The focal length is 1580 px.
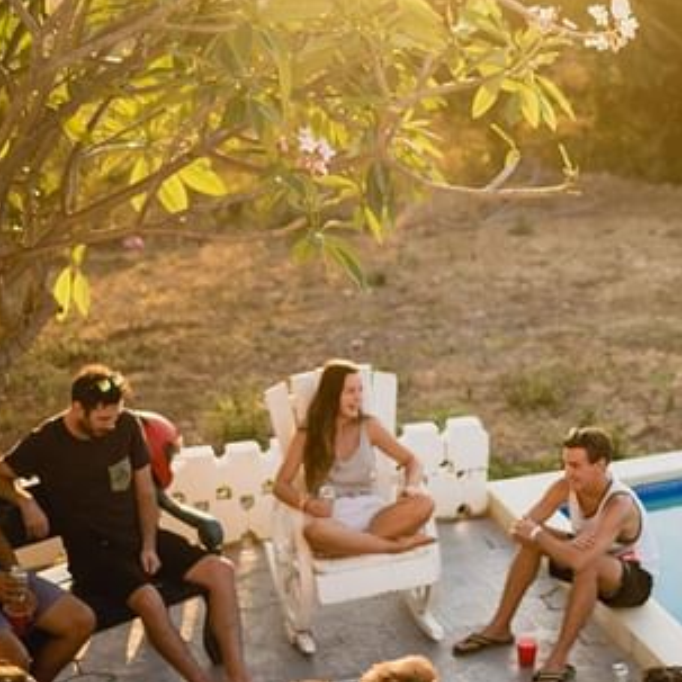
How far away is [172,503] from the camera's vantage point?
713cm

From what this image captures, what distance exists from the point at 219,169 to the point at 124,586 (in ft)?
45.8

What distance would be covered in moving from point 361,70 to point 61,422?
1985 mm

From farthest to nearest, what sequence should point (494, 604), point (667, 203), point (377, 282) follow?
point (667, 203), point (377, 282), point (494, 604)

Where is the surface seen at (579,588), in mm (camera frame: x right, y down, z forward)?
(1025, 1061, 6792)

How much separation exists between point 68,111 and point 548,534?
2.74 m

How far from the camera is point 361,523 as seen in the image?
7.15m

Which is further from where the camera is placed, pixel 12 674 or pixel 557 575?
pixel 557 575

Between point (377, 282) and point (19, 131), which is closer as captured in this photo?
point (19, 131)

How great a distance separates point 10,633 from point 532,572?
90.0 inches

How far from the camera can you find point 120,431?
6.81m

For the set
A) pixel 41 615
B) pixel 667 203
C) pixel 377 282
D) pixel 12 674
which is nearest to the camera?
pixel 12 674

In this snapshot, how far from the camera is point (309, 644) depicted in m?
6.96

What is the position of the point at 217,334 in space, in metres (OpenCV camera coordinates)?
(-1.09, -0.06, 14.05)

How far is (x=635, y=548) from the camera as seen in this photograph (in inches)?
279

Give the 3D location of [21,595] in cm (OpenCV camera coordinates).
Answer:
(-122, 97, 616)

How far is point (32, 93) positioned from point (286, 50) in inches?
48.7

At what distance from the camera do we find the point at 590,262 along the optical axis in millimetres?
16459

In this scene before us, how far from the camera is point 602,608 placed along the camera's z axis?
23.5ft

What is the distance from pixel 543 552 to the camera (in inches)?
274

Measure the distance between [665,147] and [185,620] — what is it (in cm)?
1631

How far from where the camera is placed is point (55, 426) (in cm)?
675

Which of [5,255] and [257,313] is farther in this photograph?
[257,313]
